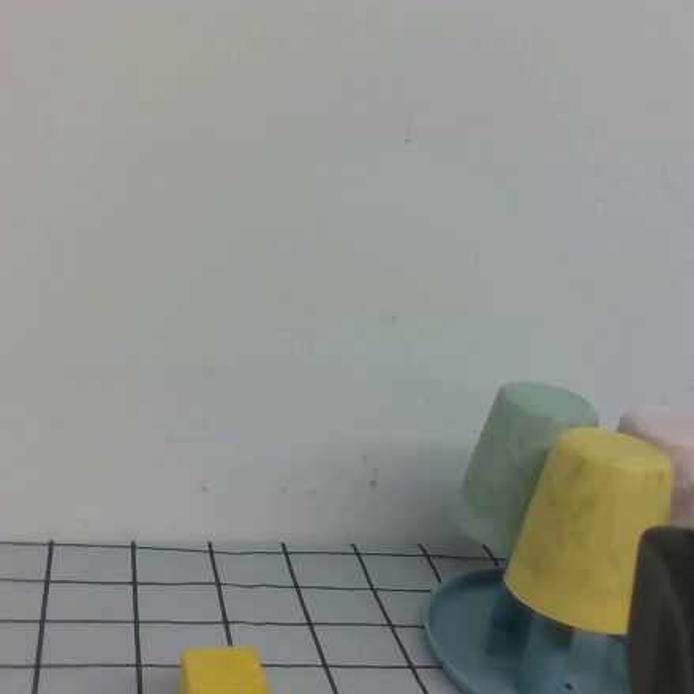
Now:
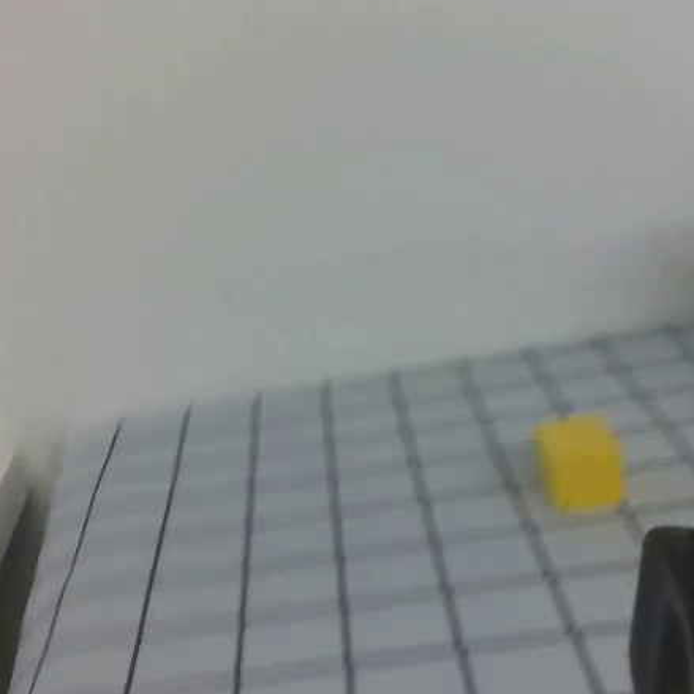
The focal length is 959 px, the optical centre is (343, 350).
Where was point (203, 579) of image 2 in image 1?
out of view
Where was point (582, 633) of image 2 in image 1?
out of view
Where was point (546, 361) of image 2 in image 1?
[223, 561]
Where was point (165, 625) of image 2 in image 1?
out of view
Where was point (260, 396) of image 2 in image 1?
out of view
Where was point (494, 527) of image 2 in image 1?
out of view
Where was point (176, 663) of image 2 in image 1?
out of view
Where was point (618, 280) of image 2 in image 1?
[317, 489]
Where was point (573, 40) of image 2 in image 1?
[323, 240]
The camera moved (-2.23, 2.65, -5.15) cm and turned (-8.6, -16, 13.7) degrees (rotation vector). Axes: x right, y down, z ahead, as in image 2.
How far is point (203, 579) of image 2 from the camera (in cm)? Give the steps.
Same point in image 1: out of view, so can't triangulate
Estimated depth ≈ 47.3 cm
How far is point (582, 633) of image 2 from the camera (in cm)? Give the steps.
Same point in image 1: out of view, so can't triangulate
Estimated depth ≈ 40.3 cm
